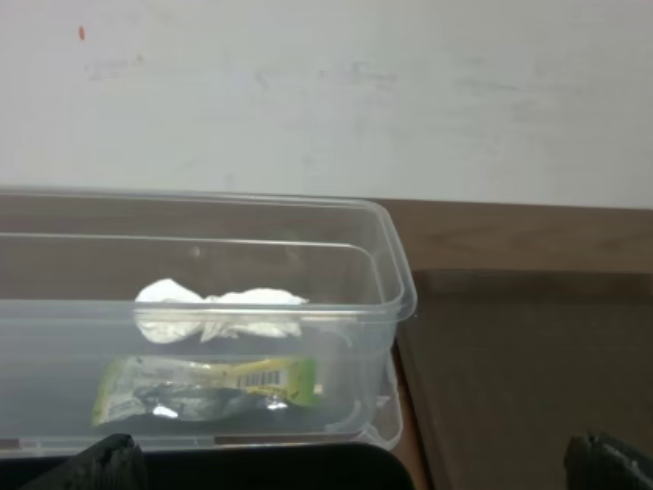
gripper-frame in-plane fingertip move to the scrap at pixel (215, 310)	6.6 cm left and 5.0 cm down
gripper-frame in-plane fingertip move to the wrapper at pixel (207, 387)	8.1 cm left and 10.7 cm down
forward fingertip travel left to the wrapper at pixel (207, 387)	15.8 cm
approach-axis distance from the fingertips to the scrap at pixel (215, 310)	14.3 cm
